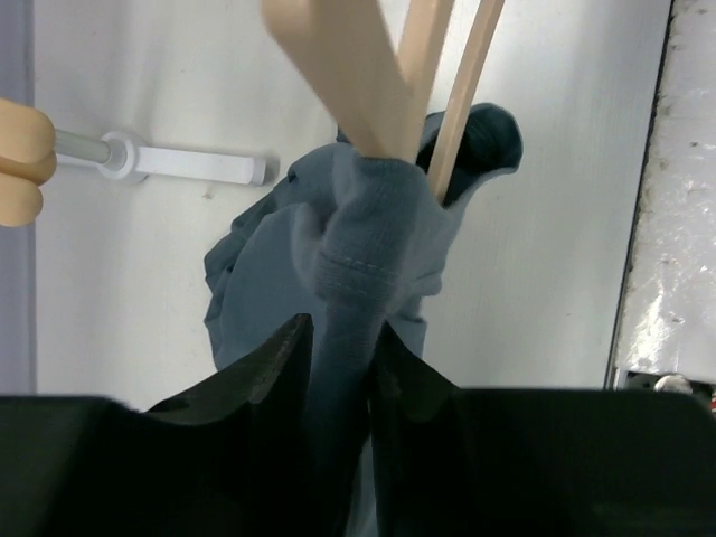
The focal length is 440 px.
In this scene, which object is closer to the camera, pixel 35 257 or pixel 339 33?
pixel 339 33

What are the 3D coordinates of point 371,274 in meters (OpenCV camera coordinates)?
(0.004, 0.000, 0.101)

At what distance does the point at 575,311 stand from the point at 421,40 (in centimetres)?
39.0

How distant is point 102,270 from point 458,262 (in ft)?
1.454

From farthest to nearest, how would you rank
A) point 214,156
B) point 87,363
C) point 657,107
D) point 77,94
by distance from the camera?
1. point 87,363
2. point 77,94
3. point 214,156
4. point 657,107

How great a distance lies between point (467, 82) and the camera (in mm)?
175

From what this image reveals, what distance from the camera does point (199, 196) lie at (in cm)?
50.9

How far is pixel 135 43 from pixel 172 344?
1.186ft

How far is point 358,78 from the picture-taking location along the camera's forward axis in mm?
71

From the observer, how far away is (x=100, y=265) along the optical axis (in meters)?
0.557

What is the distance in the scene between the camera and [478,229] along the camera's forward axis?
0.435 meters

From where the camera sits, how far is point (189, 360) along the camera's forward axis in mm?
538

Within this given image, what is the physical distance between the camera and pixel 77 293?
1.874 feet

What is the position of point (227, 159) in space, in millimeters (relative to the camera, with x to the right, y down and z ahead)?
(-137, -126, 474)

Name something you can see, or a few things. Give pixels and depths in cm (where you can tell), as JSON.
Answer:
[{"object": "fabric", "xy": [369, 246], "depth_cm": 9.9}, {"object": "wooden hanger", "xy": [358, 79]}]

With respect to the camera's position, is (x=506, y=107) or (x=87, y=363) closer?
(x=506, y=107)

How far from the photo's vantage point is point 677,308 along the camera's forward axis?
39.7 cm

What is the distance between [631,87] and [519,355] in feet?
0.875
